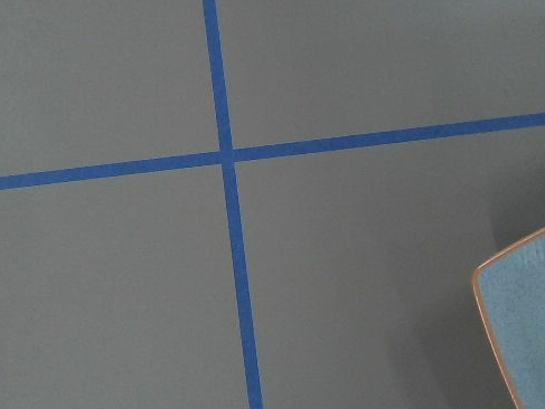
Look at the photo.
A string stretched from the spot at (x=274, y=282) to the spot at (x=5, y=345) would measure 20.8 cm.
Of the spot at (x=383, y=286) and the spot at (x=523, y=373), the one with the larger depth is the spot at (x=383, y=286).
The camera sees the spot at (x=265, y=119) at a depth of 40.5 cm.
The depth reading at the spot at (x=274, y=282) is 39.5 cm.
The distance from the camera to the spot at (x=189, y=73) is 40.8 cm.
